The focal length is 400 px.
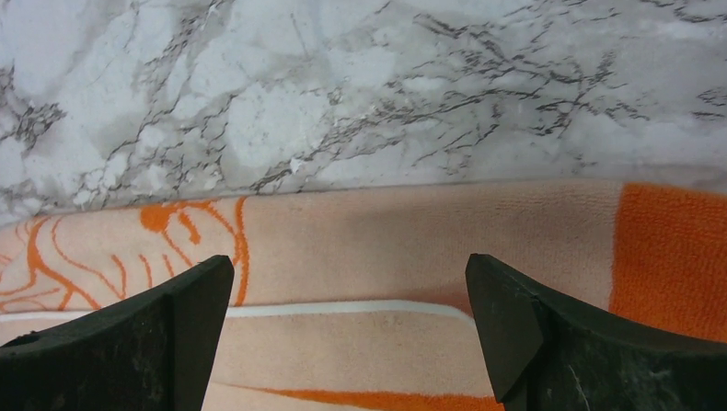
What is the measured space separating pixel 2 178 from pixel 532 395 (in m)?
0.423

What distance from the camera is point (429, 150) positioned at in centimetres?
18.3

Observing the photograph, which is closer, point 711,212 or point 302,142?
point 711,212

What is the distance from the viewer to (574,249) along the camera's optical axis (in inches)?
6.22

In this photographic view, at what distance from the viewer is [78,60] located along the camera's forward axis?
0.854 ft

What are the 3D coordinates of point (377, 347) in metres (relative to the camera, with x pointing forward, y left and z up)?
(0.207, -0.008, -0.074)

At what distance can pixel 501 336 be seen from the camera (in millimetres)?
114

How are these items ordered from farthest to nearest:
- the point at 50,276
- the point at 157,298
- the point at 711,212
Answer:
the point at 50,276, the point at 711,212, the point at 157,298

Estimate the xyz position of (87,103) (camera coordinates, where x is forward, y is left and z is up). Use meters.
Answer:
(0.267, 0.184, 0.068)

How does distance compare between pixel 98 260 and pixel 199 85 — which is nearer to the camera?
pixel 199 85

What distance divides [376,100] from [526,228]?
8.8 centimetres

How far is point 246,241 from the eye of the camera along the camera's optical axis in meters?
0.226

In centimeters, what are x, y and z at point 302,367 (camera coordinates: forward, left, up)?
(23.3, 3.6, -9.5)

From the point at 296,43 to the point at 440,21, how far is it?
0.232ft

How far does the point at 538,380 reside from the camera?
3.56 inches

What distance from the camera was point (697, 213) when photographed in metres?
0.129

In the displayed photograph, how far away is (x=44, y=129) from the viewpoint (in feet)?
0.961

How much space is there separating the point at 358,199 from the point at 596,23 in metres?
0.123

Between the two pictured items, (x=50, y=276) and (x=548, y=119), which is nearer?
(x=548, y=119)

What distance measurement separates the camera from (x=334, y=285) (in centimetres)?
21.7

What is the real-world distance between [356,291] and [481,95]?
0.377 feet

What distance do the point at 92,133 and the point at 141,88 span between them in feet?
0.202

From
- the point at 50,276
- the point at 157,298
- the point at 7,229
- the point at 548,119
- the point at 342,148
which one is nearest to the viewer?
the point at 157,298
